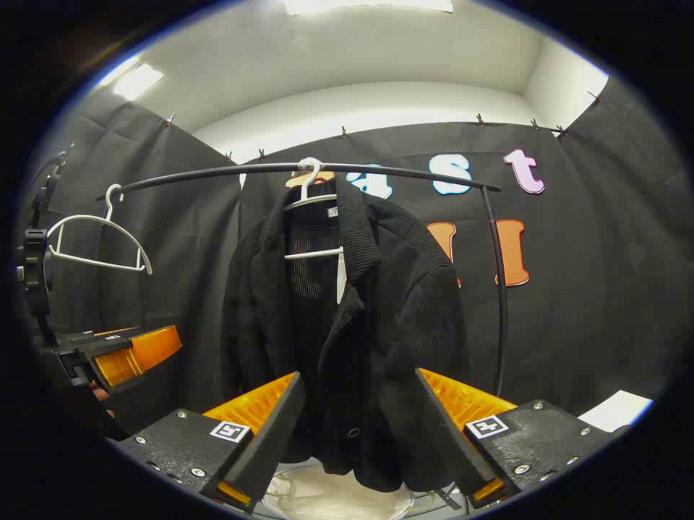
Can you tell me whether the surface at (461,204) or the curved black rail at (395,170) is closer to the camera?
The curved black rail at (395,170)

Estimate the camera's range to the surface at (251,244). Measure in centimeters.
39.5 cm

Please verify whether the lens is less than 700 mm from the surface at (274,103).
No

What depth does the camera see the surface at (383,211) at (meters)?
0.305 m

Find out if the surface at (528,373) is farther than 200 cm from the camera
No

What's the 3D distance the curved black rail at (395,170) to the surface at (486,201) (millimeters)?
232 mm

